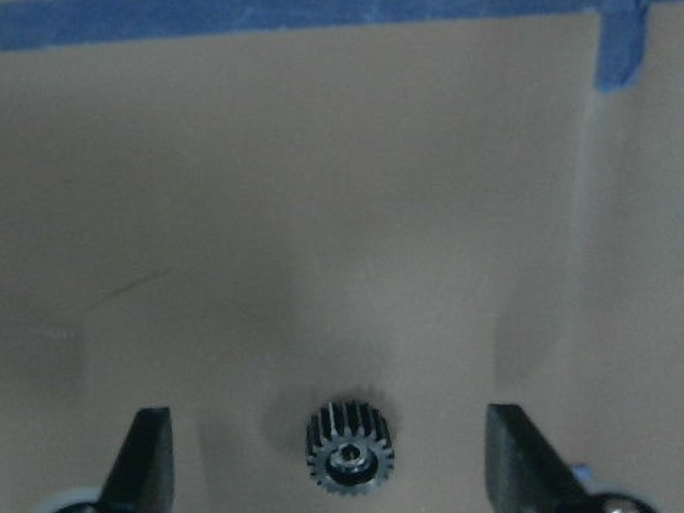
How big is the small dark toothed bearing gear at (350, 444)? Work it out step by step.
Real size ≈ 2.3 cm
Opposite edges: (350, 401), (350, 493)
Apparent size = 493 - 401 = 92 px
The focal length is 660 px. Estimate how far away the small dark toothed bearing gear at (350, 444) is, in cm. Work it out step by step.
Distance from the camera = focal length * real size / apparent size = 660 * 2.3 / 92 = 16.5 cm
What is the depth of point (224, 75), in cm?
14.1
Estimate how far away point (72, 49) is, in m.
0.139
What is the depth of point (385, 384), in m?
0.168
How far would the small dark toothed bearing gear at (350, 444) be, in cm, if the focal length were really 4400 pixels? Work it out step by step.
Distance from the camera = focal length * real size / apparent size = 4400 * 2.3 / 92 = 110.0 cm
